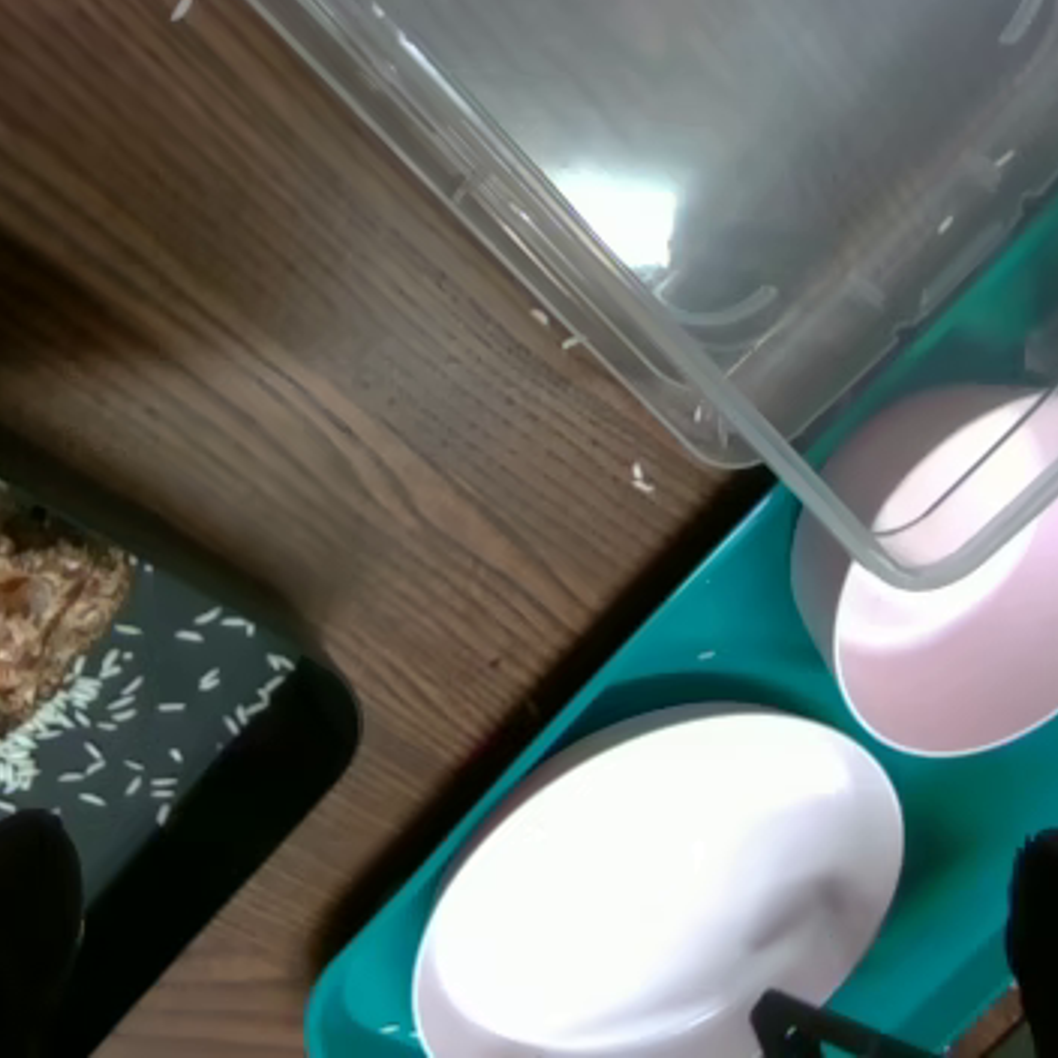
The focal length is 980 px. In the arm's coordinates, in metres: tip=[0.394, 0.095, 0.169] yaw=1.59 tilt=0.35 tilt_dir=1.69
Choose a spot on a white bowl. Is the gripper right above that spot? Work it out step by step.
White bowl: pixel (674, 882)
Where the gripper would land: (309, 385)
Error right in the picture ≈ 0.114 m
Error up in the picture ≈ -0.198 m
Picture right, in the arm's axes = (cos(yaw), sin(yaw)) = (cos(1.59), sin(1.59)) = (-0.019, 1.000)
Picture up, in the arm's axes = (-sin(yaw), cos(yaw)) = (-1.000, -0.019)
Move = error right × picture right + error up × picture up = 0.114 × (-0.019, 1.000) + (-0.198) × (-1.000, -0.019) = (0.196, 0.118) m
New position = tip + move = (0.394, 0.095) + (0.196, 0.118) = (0.590, 0.213) m
Distance to move = √(0.196² + 0.118²) = 0.229 m
Lined up (within 0.02 m)? 0.229 ≥ 0.02, so no
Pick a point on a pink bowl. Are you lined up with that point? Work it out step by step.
Pink bowl: pixel (960, 662)
Where the gripper would land: (309, 385)
Error right in the picture ≈ 0.205 m
Error up in the picture ≈ -0.109 m
Picture right, in the arm's axes = (cos(yaw), sin(yaw)) = (cos(1.59), sin(1.59)) = (-0.019, 1.000)
Picture up, in the arm's axes = (-sin(yaw), cos(yaw)) = (-1.000, -0.019)
Move = error right × picture right + error up × picture up = 0.205 × (-0.019, 1.000) + (-0.109) × (-1.000, -0.019) = (0.105, 0.207) m
New position = tip + move = (0.394, 0.095) + (0.105, 0.207) = (0.499, 0.302) m
Distance to move = √(0.105² + 0.207²) = 0.232 m
Lined up (within 0.02 m)? 0.232 ≥ 0.02, so no
